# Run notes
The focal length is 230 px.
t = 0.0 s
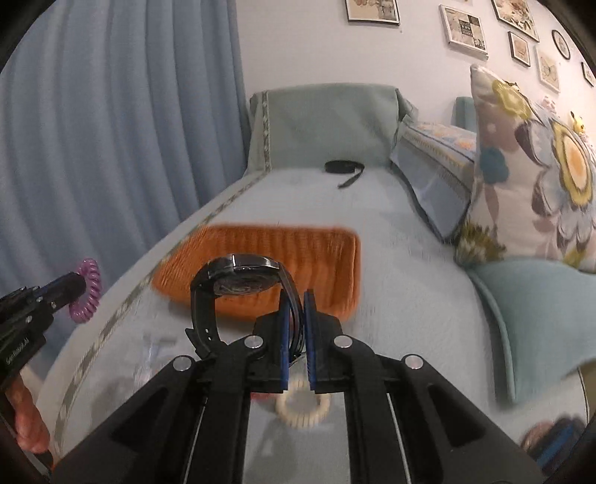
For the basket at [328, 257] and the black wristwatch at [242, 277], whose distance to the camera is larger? The basket
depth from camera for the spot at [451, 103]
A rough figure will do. 928 mm
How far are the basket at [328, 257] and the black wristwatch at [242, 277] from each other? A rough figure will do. 274 mm
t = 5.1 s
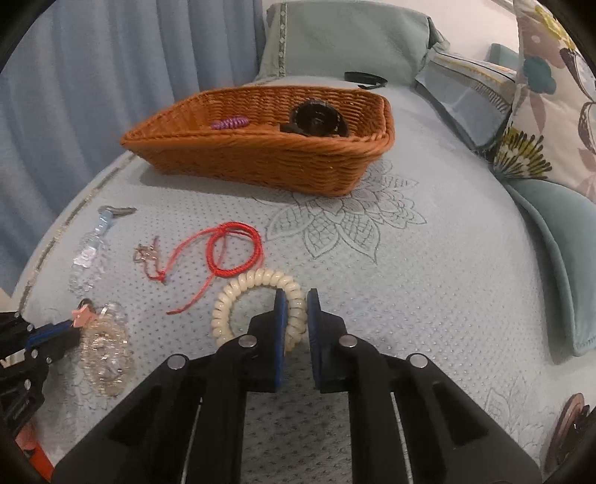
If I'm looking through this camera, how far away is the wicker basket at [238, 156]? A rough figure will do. 169 mm
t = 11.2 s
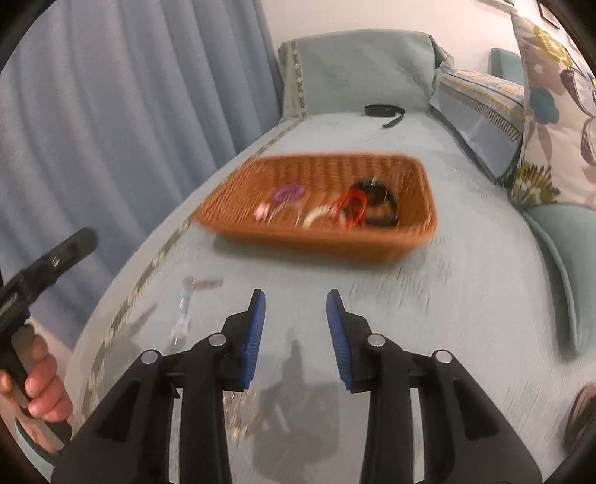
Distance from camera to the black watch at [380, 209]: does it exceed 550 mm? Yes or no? No
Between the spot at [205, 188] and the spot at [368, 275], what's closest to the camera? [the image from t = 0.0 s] The spot at [368, 275]
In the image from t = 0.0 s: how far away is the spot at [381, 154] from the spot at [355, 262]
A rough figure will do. 906 mm
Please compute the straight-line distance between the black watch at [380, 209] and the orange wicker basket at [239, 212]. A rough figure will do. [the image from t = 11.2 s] 210 mm
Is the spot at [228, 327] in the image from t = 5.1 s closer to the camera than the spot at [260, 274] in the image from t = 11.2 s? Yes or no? Yes
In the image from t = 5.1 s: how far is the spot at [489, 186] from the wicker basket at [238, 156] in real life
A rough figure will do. 323 mm
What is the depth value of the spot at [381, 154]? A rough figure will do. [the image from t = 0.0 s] 1007 mm
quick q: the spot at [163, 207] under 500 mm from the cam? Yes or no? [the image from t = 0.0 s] No
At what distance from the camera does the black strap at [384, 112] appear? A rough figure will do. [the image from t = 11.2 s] 806 mm
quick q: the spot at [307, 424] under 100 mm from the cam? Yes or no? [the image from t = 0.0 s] No
